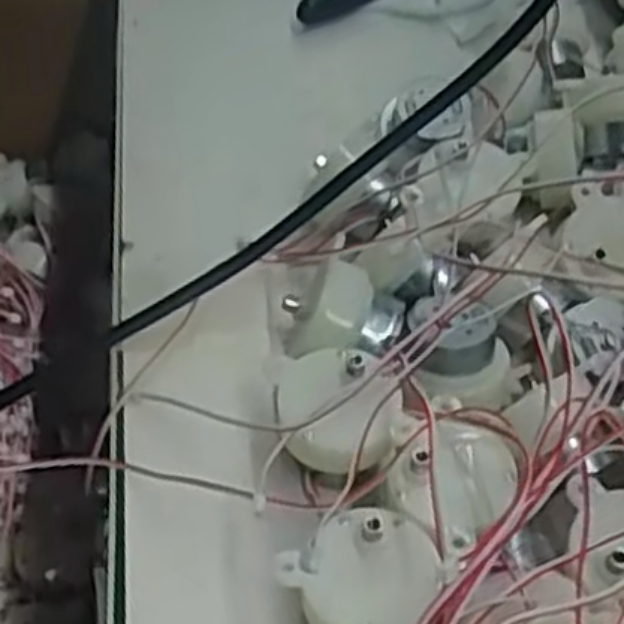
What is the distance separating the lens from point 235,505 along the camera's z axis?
0.898 ft

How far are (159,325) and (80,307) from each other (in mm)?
210

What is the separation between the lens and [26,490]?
0.465 m

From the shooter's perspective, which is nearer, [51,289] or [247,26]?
[247,26]

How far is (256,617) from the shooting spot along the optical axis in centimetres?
26.6

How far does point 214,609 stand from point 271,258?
11.3 cm

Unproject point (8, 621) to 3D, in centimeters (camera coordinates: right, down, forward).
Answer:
(-12.7, 12.9, 44.2)

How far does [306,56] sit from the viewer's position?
421 millimetres

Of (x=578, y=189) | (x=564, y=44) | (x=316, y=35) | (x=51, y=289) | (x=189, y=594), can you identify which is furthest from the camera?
(x=51, y=289)

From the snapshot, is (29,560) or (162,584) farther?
(29,560)

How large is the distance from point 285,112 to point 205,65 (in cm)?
3.8

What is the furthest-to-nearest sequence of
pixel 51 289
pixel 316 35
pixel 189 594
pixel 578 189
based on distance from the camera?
pixel 51 289 → pixel 316 35 → pixel 578 189 → pixel 189 594

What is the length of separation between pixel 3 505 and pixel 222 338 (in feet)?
0.636

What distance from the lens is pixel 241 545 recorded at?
27.3 cm

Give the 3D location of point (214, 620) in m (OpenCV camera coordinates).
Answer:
(-0.024, 0.077, 0.266)

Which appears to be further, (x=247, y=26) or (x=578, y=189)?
(x=247, y=26)

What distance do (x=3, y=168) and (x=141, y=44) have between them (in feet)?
0.647

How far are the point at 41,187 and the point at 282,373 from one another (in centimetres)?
32.1

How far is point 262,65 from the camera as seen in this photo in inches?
16.56

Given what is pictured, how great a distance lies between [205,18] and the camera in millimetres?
420

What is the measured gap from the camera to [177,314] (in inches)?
11.89

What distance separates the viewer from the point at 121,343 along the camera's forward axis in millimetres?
302

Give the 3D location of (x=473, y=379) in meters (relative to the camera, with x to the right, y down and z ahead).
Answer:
(0.044, 0.018, 0.288)
